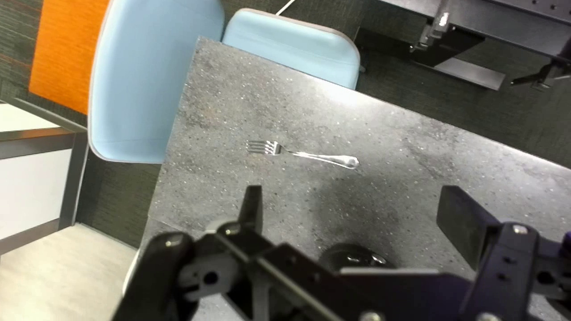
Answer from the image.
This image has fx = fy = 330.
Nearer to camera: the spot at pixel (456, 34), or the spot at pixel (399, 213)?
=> The spot at pixel (399, 213).
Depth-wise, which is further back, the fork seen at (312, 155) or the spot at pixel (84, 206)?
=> The spot at pixel (84, 206).
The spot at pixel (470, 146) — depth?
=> 53.3 cm.
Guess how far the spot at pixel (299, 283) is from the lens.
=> 8.3 cm.
